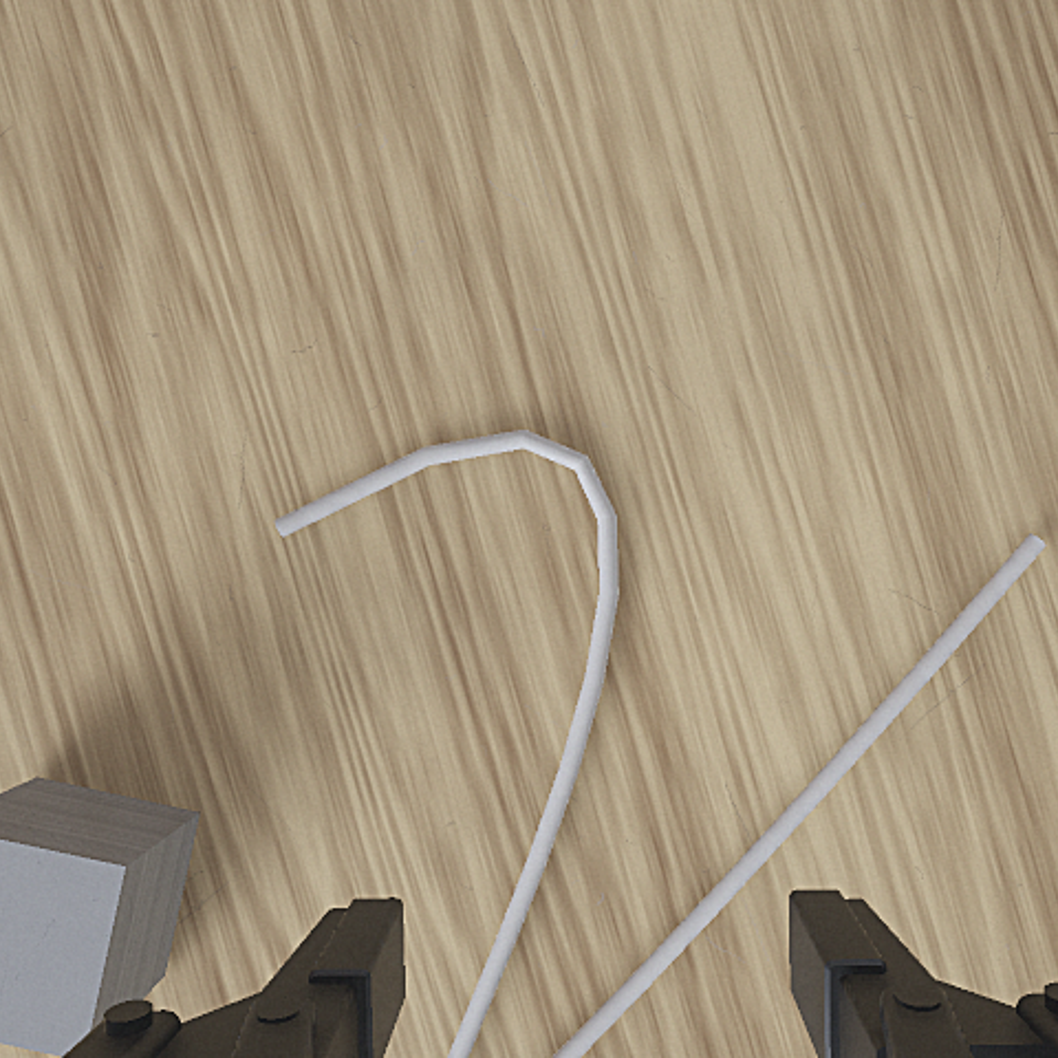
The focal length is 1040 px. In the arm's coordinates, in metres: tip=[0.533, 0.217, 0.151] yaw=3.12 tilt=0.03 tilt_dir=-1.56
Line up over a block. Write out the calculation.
Block: at (42, 913)
Going straight down, the gripper lands at: (593, 761)
Offset right in the image ≈ -0.110 m
Offset up in the image ≈ -0.019 m
Image right, in the arm's axes = (cos(yaw), sin(yaw)) = (cos(3.12), sin(3.12)) = (-1.000, 0.022)
Image up, in the arm's axes = (-sin(yaw), cos(yaw)) = (-0.022, -1.000)
Move = offset right · image right + offset up · image up = -0.110 · (-1.000, 0.022) + (-0.019) · (-0.022, -1.000) = (0.110, 0.017) m
Goal = tip + move = (0.533, 0.217) + (0.110, 0.017) = (0.643, 0.234) m
Distance to move = √(0.110² + 0.017²) = 0.111 m
Already lined up (within 0.02 m)? 0.111 ≥ 0.02, so no
